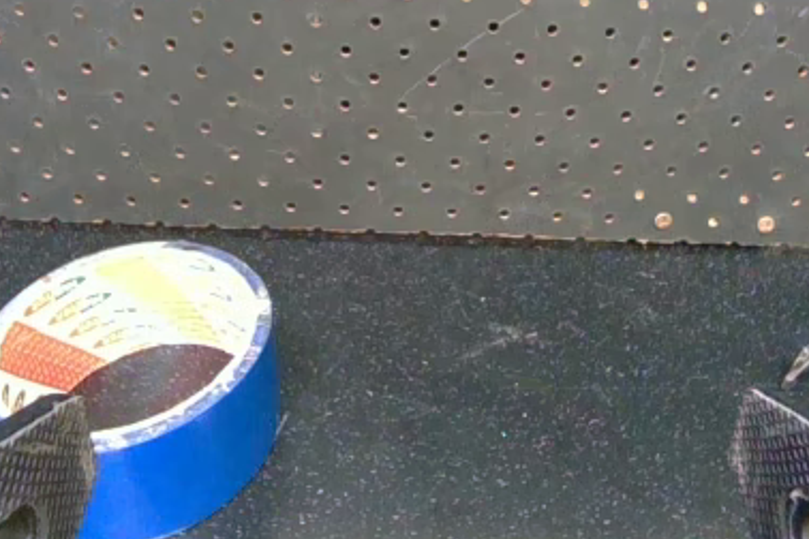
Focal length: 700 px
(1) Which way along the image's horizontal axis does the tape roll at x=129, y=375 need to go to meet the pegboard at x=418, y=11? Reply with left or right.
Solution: right
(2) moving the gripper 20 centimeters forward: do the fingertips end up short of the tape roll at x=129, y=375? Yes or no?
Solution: no
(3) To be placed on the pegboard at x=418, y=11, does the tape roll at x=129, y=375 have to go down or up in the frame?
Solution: up
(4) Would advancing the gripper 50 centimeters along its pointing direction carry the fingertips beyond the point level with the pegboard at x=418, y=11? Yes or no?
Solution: yes
